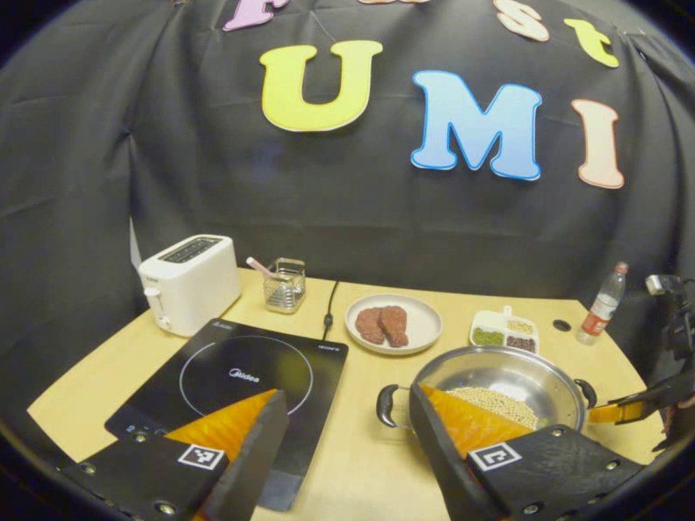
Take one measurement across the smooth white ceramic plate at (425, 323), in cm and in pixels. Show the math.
Real size: about 21.4 cm
Opposite edges: (345, 324), (442, 324)
Size in the image = 442 - 345 = 97 px
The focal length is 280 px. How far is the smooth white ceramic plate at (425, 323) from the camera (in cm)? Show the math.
Distance = focal length * real size / size in the image = 280 * 21.4 / 97 = 61.8 cm
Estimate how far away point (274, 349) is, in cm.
44.7
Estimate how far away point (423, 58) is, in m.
0.54
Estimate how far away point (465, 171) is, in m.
0.65
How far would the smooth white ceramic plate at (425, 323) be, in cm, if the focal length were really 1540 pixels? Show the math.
Distance = focal length * real size / size in the image = 1540 * 21.4 / 97 = 339.8 cm
